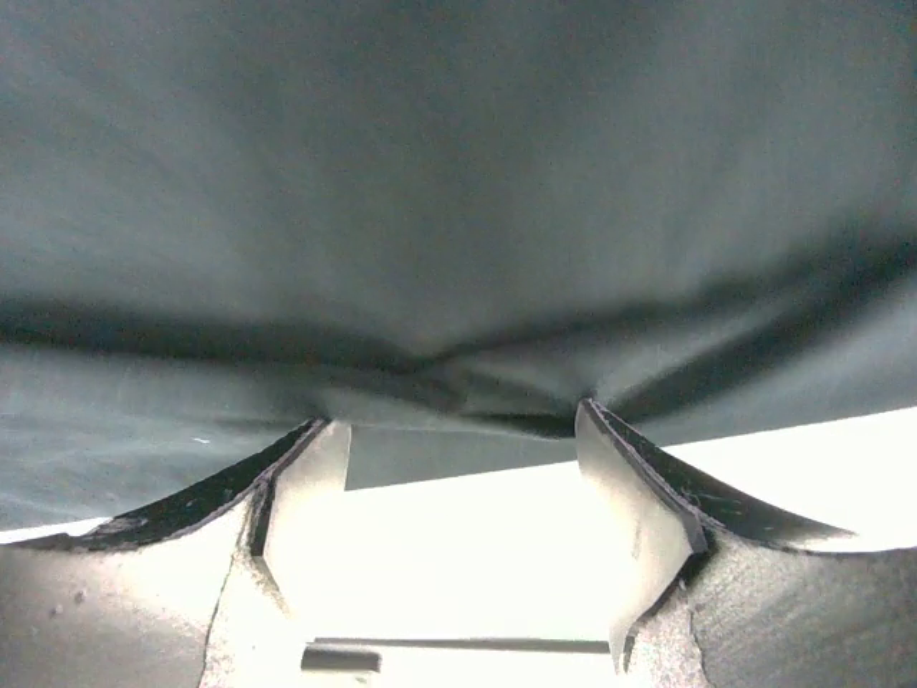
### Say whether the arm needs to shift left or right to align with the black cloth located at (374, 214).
Left.

